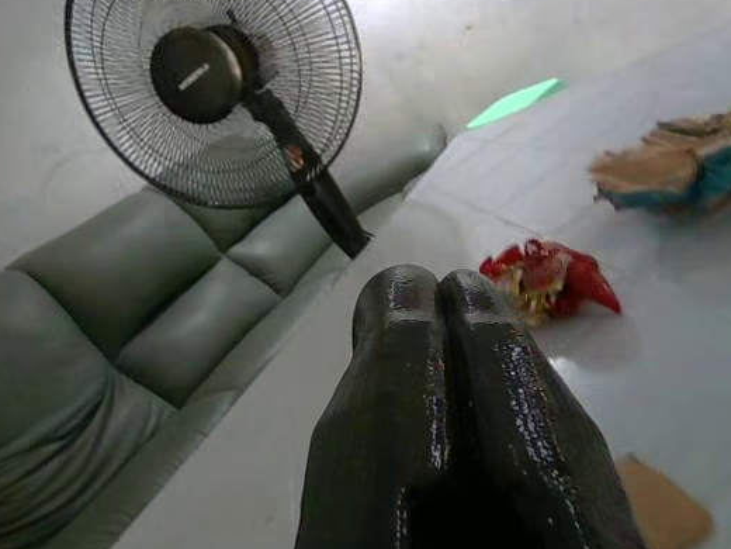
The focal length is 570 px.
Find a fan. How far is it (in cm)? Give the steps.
Pixel: (215, 52)
Edge pixels: (80, 91), (360, 78)
Size in the image = √((360 − 80)² + (91 − 78)²) = 280 px
Actual size ≈ 40.3 cm
Depth = focal length × actual size ÷ size in the image = 570 × 40.3 ÷ 280 = 82.0 cm
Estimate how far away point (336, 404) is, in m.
0.070
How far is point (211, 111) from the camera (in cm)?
78.5
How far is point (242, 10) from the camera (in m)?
0.773
